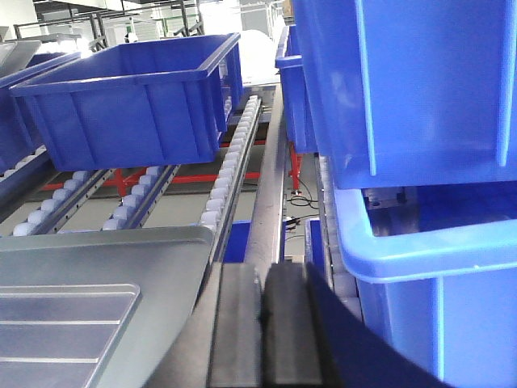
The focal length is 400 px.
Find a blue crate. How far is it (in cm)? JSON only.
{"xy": [140, 104], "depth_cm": 68.5}
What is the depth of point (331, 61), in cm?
24.1
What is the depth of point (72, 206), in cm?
73.0
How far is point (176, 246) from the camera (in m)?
0.49
